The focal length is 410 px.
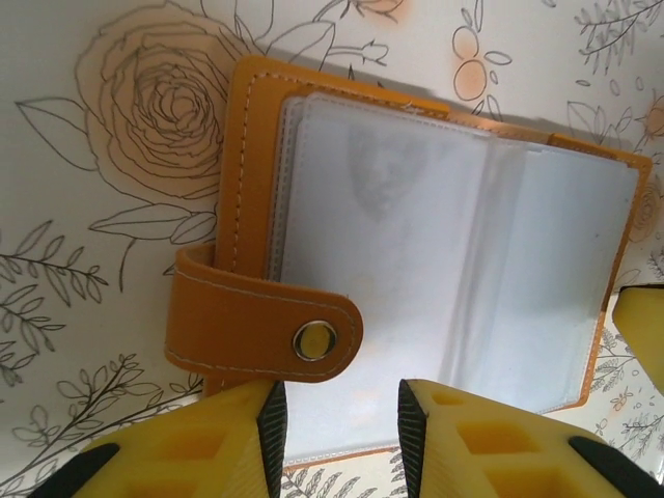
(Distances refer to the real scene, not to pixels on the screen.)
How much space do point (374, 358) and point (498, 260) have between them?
4.8 centimetres

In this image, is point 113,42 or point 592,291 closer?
point 113,42

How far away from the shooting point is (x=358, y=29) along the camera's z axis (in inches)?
3.88

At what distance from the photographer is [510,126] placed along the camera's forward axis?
12.1 cm

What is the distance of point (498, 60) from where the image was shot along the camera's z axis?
120 millimetres

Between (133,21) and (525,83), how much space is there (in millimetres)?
112

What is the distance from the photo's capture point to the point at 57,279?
0.266 ft

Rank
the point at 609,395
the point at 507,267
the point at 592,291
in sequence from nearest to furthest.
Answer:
the point at 507,267 → the point at 592,291 → the point at 609,395

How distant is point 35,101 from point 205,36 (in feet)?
0.113

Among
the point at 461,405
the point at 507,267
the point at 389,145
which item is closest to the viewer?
the point at 461,405

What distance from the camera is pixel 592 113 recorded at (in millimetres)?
145

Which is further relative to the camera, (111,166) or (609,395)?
(609,395)

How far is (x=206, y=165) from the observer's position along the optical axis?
3.52 inches

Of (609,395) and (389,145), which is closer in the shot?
(389,145)

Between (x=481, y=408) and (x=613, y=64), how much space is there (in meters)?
0.140

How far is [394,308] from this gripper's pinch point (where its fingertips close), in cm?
2.8

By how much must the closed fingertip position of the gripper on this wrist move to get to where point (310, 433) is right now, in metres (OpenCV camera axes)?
(-0.008, 0.015, 0.014)

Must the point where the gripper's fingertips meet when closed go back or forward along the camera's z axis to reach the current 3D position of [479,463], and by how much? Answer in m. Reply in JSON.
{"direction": "back", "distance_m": 0.036}

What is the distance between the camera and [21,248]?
0.077m

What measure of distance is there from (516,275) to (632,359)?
0.405 ft

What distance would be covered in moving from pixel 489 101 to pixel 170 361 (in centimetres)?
11.2

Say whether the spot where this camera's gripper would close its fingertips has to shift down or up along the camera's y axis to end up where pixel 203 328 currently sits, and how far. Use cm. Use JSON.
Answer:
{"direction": "up", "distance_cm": 1.9}

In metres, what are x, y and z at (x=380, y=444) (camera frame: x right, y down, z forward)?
(0.013, 0.058, 0.120)

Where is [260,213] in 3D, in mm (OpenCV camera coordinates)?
(-17, -8, 90)

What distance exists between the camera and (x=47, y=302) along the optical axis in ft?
0.266

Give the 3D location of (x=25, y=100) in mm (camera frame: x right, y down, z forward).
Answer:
(-57, -27, 73)

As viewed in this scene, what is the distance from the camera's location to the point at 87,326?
3.36 inches
